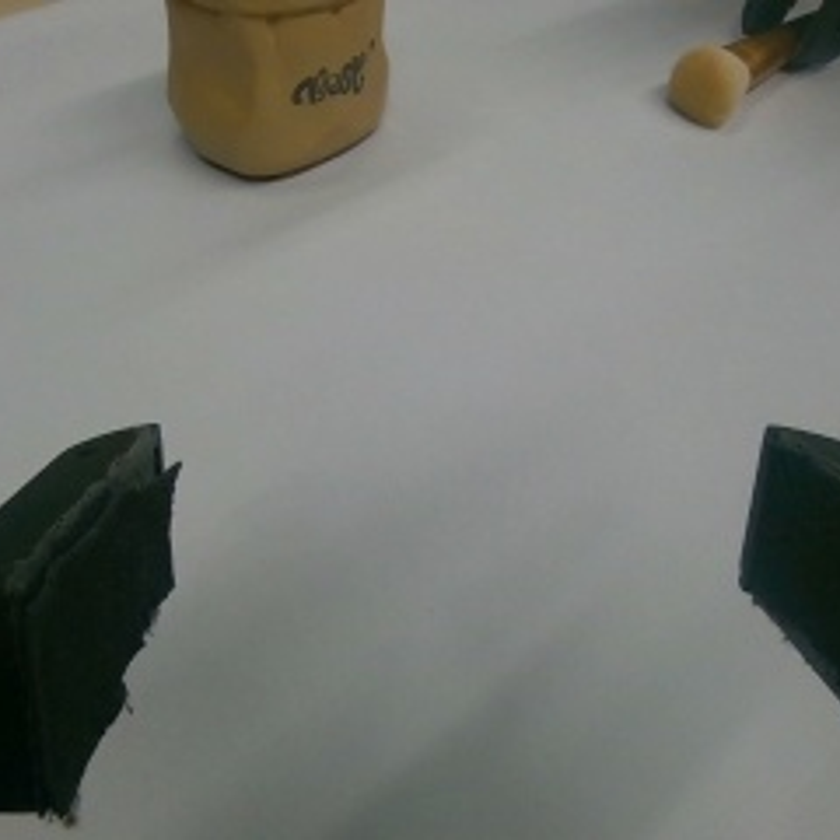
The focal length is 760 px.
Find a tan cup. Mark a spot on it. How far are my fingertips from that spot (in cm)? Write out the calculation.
Where the fingertips would meet: pixel (457, 470), depth ≈ 11.4 cm
Tan cup: pixel (274, 61), depth ≈ 25.2 cm
Ahead = object depth - fingertip depth = 25.2 - 11.4 = 13.8 cm
Right of the fingertips ≈ -4.9 cm
Down from the fingertips ≈ -12.7 cm
Distance = √(ahead² + right² + down²) = √(13.8² + (-4.9)² + (-12.7)²) = 19.4 cm
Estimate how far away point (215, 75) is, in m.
0.26
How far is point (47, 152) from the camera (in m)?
0.29
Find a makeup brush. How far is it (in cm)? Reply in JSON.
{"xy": [719, 71], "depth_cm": 31.0}
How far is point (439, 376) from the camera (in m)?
0.23
